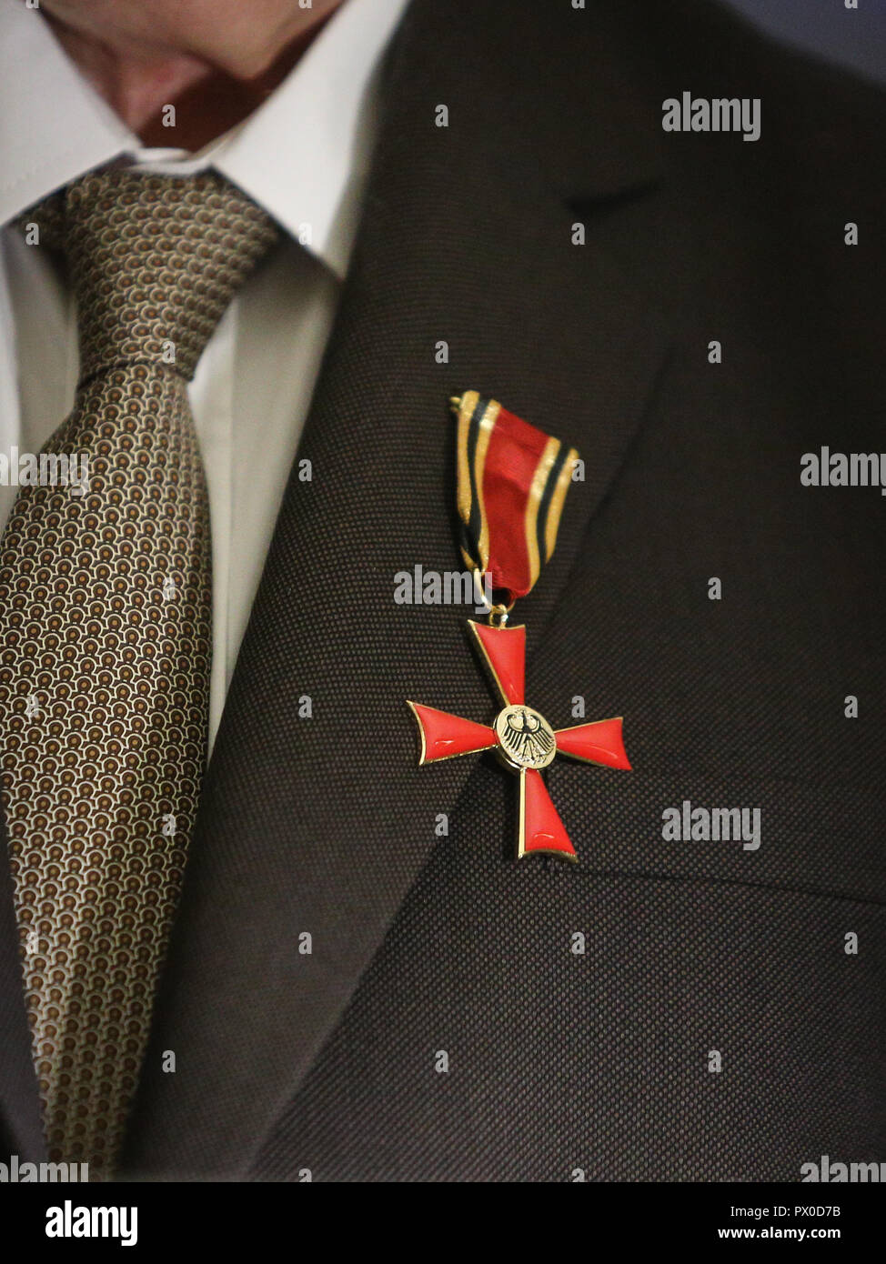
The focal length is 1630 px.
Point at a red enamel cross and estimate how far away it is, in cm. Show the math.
Position in the image: (521, 741)
Edge pixels: (468, 622), (577, 857)
Size in the image = √((577 - 468)² + (857 - 622)²) = 259 px
Real size ≈ 5.5 cm
Distance = focal length · real size / size in the image = 1630 · 5.5 / 259 = 34.6 cm
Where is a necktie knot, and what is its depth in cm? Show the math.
Position in the image: (155, 262)
Edge pixels: (81, 325), (237, 188)
Size in the image = √((237 - 81)² + (325 - 188)²) = 208 px
Real size ≈ 5.1 cm
Distance = focal length · real size / size in the image = 1630 · 5.1 / 208 = 40.0 cm
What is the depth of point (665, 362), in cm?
41.4
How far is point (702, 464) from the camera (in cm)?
40.7
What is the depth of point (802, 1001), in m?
0.35
